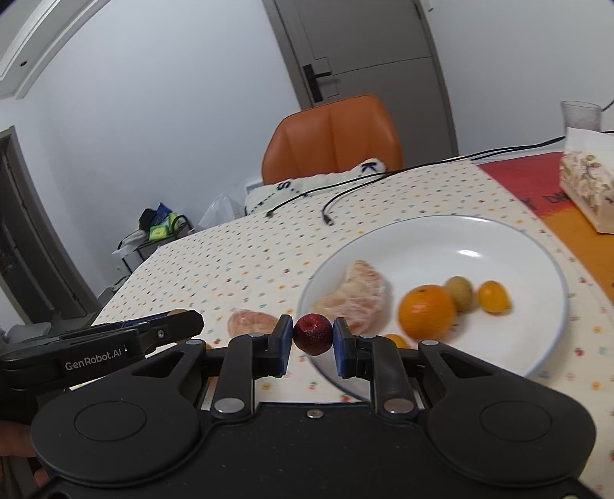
- Which sits closer to the camera, the spot at pixel column 98, row 92 or the dark red plum seen at column 313, row 333, in this frame?
- The dark red plum seen at column 313, row 333.
- Can you estimate how far the dark red plum seen at column 313, row 333 is from the white plate seen at column 500, row 245?
- 19.6 cm.
- Can you tell me whether the spot at pixel column 362, row 124 or the pomelo chunk seen at column 354, row 295 is closer to the camera?
- The pomelo chunk seen at column 354, row 295.
- delta depth the spot at pixel column 343, row 71 vs the white plate seen at column 500, row 245?
- 119.6 cm.
- Range to the spot at pixel column 192, row 88?
- 150.0 cm.
- Which one is farther, camera-wise: the spot at pixel column 388, row 482 or the spot at pixel column 167, row 120?
- The spot at pixel column 167, row 120.
- What's the z-distance of the spot at pixel column 333, row 265 from the camera?
- 26.4 cm.
